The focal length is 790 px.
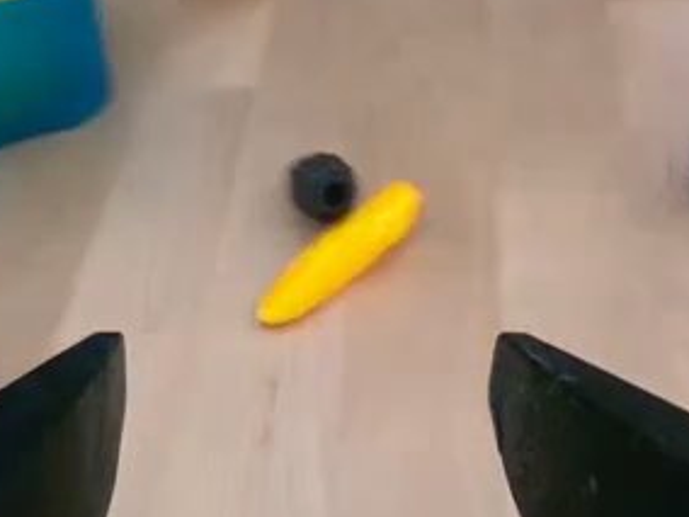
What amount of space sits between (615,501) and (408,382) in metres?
0.153

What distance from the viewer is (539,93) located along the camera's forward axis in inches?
11.98

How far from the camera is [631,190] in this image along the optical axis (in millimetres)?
274

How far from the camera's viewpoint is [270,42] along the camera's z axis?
33.2cm

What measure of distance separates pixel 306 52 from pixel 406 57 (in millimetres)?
41

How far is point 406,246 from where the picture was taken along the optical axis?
26.4 centimetres

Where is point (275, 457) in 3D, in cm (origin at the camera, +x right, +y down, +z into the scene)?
(-2.0, 5.6, 22.1)

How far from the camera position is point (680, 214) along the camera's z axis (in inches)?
10.50

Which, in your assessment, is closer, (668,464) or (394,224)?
(668,464)

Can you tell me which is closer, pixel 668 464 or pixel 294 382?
pixel 668 464

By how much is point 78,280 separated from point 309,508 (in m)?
0.111

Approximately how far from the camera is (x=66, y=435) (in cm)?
7.7

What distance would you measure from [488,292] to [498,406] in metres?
0.145

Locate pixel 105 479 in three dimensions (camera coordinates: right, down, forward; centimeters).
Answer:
(-2.9, 2.7, 9.2)

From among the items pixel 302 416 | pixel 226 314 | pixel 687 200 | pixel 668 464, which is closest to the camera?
pixel 668 464

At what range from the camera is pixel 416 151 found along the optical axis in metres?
0.289

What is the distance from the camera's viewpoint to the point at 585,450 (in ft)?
0.283
